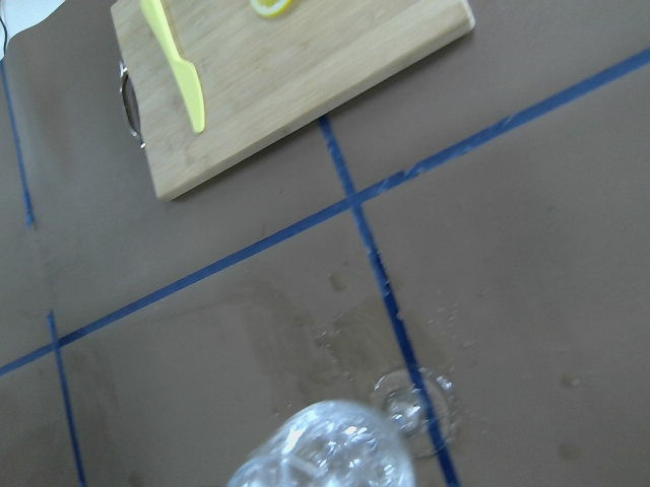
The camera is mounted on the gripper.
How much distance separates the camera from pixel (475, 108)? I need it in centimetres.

Around 36.4 centimetres.

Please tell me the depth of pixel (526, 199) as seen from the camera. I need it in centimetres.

34.5 centimetres from the camera.

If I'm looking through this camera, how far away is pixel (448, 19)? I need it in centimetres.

About 36.3 centimetres.

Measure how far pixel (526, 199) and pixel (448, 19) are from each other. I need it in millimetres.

That's roughly 151 millimetres.

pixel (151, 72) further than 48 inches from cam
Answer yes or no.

No

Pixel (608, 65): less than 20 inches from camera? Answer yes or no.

Yes

